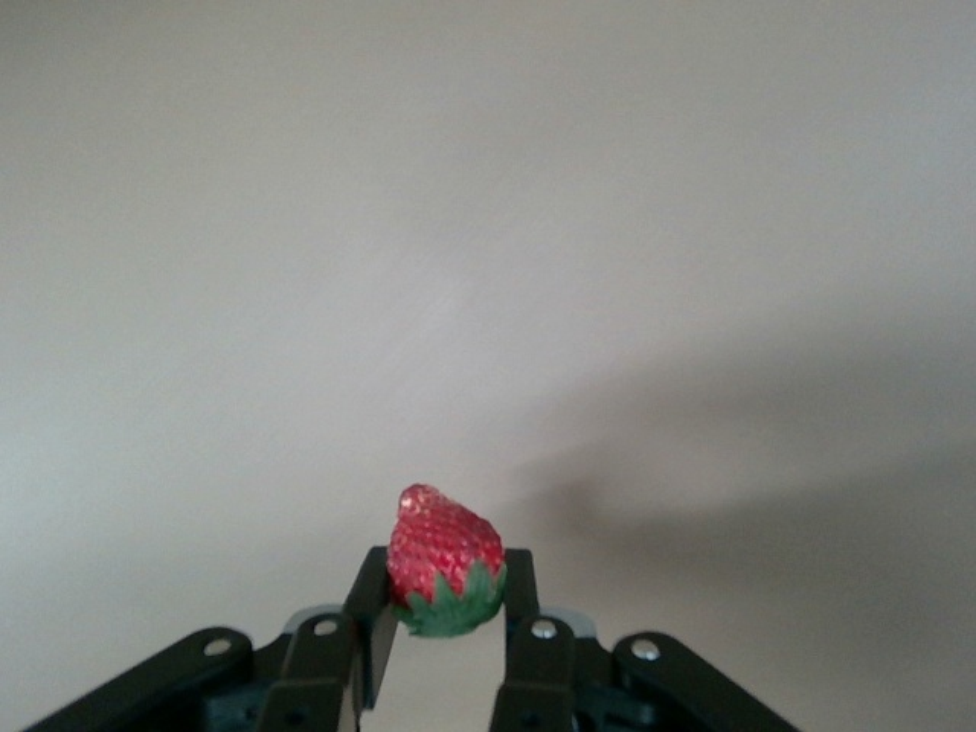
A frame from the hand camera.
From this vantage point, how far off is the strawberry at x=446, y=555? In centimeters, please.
14.1 cm, roughly.
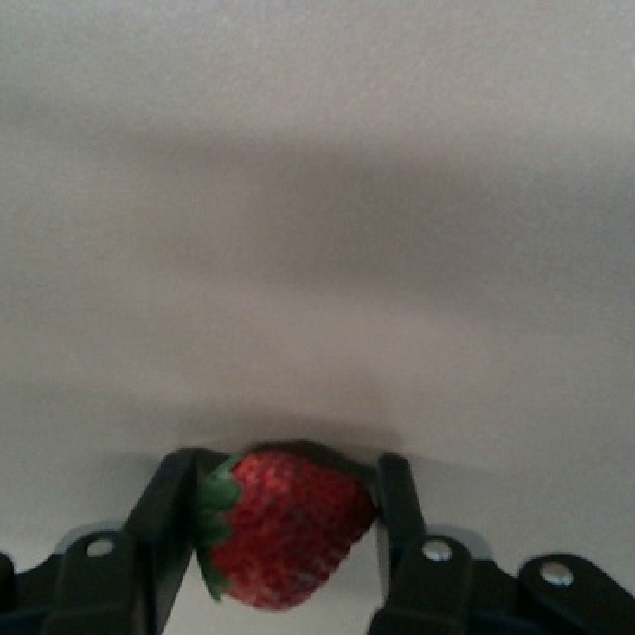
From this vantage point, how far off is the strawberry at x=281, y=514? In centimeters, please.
13.5 cm, roughly.
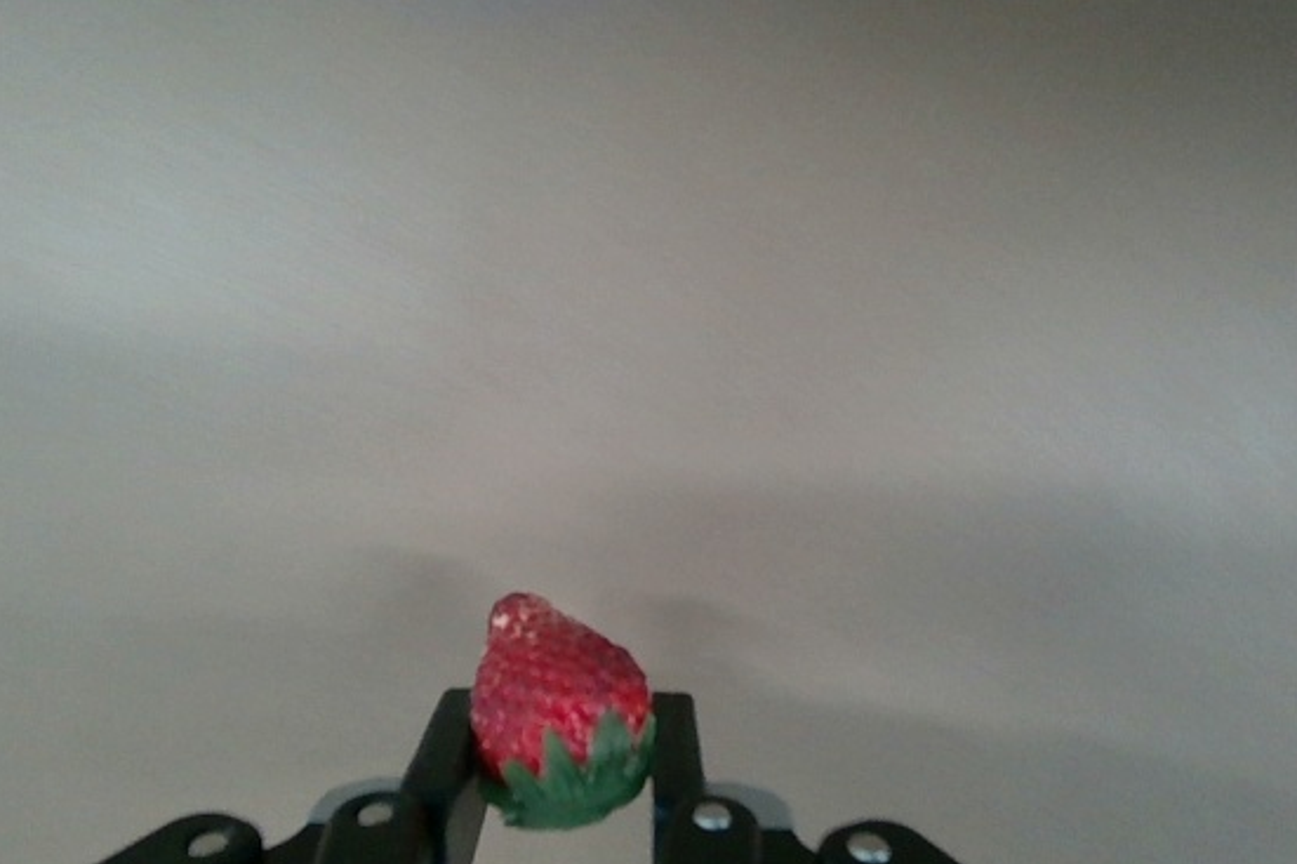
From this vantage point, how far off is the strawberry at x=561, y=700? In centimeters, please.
14.2 cm, roughly.
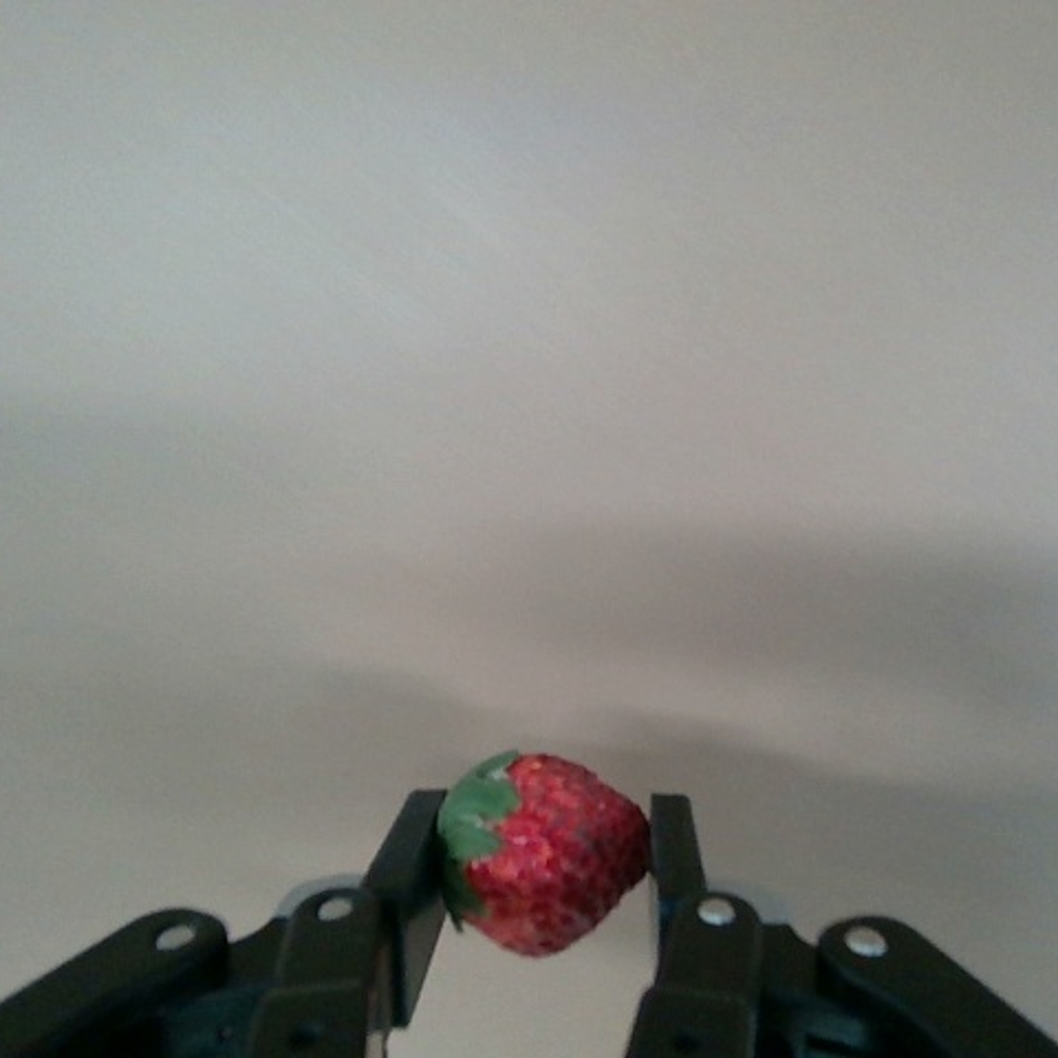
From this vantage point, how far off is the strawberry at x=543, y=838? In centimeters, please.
13.6 cm, roughly.
